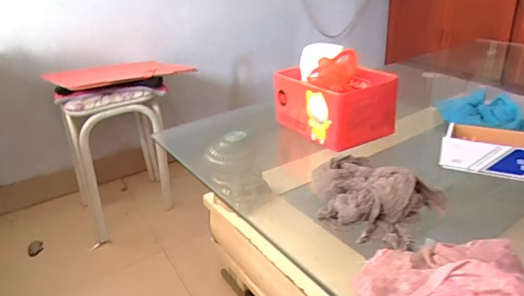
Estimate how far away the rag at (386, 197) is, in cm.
60.8
